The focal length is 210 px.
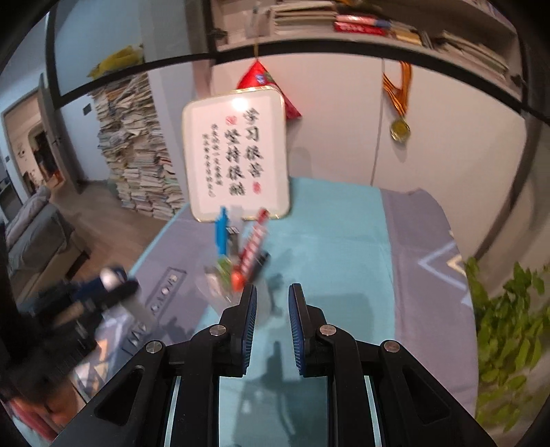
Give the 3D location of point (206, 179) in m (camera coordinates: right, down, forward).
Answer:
(-0.126, -0.104, 0.375)

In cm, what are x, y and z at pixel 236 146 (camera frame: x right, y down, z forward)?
(-6.6, -15.7, 35.1)

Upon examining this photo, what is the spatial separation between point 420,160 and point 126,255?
1524 millimetres

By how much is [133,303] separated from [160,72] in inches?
30.22

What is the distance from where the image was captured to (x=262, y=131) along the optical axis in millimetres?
340

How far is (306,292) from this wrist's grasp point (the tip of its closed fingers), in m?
0.16

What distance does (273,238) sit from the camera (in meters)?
0.36

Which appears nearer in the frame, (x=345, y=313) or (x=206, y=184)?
(x=345, y=313)

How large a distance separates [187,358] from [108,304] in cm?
11.0

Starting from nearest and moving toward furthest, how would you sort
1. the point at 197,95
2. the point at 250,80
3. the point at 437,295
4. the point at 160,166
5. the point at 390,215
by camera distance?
the point at 437,295 < the point at 390,215 < the point at 250,80 < the point at 197,95 < the point at 160,166

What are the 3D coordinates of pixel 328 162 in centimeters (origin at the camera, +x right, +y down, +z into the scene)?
(17.5, -22.9, 62.8)

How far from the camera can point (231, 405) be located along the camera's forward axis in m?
0.17

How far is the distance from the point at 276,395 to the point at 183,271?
0.23 metres

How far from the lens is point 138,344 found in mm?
224

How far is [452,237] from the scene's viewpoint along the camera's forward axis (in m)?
0.31

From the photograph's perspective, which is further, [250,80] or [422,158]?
[422,158]

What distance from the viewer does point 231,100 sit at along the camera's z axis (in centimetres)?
32.2

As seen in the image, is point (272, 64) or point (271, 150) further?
point (272, 64)

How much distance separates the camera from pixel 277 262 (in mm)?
321

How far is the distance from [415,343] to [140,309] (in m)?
0.31

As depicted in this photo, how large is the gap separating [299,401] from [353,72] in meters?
0.67

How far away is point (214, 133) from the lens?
34.5 cm

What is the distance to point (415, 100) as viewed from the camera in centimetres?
38.3

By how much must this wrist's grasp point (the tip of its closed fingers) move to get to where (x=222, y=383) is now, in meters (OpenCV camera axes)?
(-0.060, 0.134, 0.066)

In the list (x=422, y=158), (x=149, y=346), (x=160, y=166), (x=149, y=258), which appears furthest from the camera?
(x=160, y=166)

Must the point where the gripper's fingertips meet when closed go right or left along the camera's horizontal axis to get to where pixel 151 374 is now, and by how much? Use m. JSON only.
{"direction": "left", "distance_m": 0.042}

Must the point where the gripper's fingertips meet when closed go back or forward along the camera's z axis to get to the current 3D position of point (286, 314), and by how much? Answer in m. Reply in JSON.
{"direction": "forward", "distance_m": 0.129}
